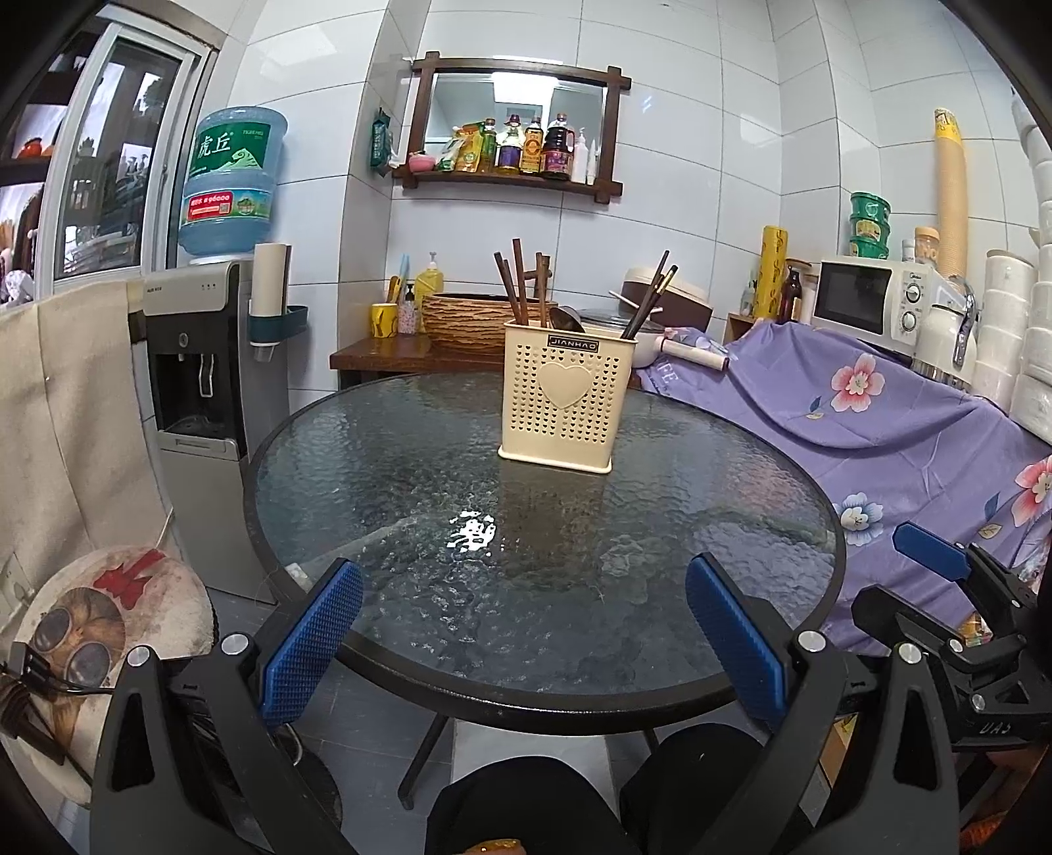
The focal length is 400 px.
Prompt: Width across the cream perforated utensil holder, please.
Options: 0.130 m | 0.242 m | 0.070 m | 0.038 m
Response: 0.130 m

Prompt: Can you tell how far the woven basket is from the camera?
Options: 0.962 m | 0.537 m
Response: 0.962 m

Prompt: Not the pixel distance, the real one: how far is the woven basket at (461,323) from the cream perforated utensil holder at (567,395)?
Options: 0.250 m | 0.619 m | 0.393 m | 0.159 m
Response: 0.619 m

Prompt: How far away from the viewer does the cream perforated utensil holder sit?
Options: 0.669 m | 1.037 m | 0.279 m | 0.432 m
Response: 0.432 m

